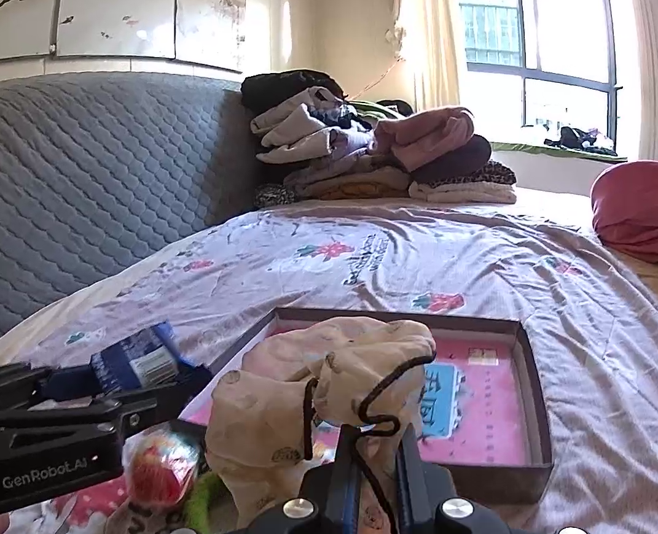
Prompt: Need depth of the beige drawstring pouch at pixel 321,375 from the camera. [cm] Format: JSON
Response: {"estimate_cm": 10.8}

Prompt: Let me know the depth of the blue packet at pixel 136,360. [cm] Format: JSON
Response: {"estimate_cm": 18.1}

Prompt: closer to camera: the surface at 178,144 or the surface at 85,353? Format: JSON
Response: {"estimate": "surface at 85,353"}

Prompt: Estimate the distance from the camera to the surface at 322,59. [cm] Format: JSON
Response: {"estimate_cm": 273.9}

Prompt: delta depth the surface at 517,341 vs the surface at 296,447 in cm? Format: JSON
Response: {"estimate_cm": 27.0}

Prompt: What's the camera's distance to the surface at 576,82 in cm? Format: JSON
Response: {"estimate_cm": 266.2}

